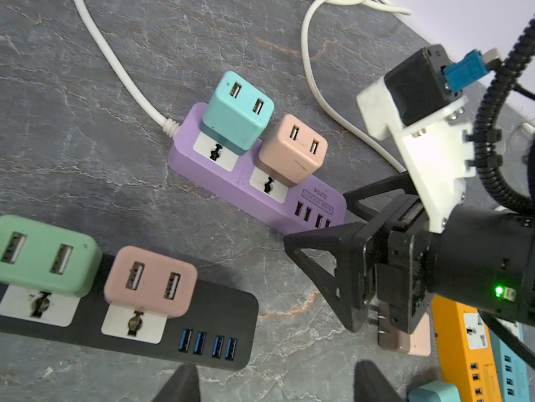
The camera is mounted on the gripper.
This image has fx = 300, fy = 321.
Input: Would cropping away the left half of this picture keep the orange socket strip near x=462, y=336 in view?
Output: yes
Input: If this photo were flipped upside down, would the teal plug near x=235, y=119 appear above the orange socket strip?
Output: no
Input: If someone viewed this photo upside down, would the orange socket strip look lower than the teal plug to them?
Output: no
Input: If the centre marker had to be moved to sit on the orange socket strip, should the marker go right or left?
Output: right
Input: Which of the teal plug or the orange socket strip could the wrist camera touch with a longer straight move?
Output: the orange socket strip
